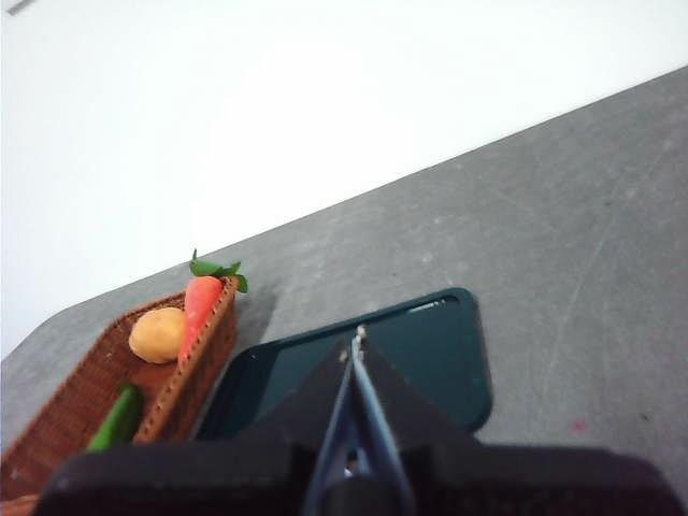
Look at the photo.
[request] By how much does the camera's distance to the spot at (412,288) exceed its distance to the dark tray @ (430,356)?
Options: 4.8 cm | 22.0 cm | 2.2 cm | 10.2 cm
[reply] 10.2 cm
[request] What's the depth to the spot at (111,188)?
Options: 42.2 cm | 84.8 cm | 59.8 cm
[reply] 84.8 cm
[request] Tell me the depth offset from the spot at (226,306) to the spot at (540,104).
Options: 8.2 cm | 3.8 cm | 17.9 cm
[reply] 17.9 cm
